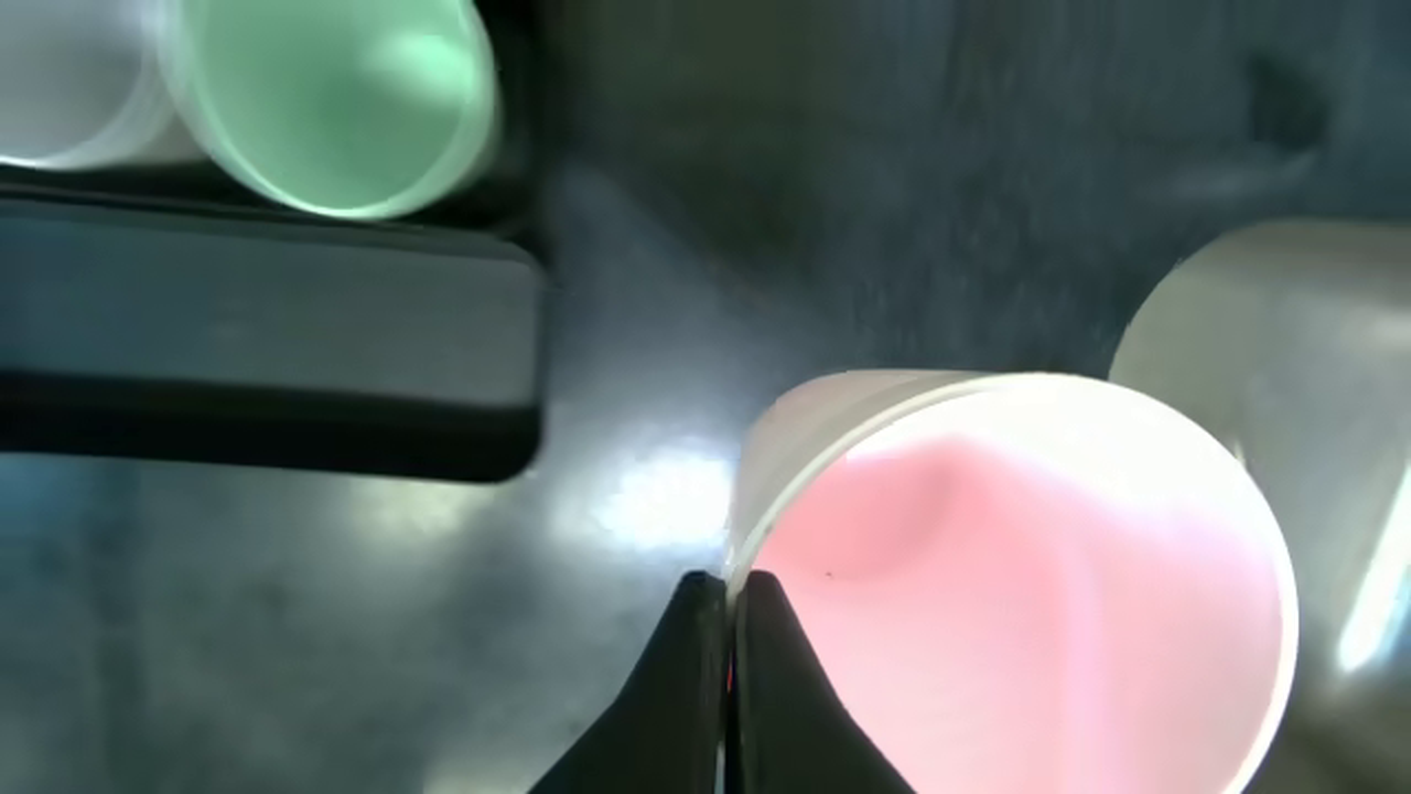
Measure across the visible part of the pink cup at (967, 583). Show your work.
Real span ≈ 6.7 cm
Edges: (730, 583), (1293, 583)
Apparent span = 1293 - 730 = 563 px
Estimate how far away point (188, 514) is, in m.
0.296
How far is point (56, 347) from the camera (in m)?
0.277
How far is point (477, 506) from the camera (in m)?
0.307
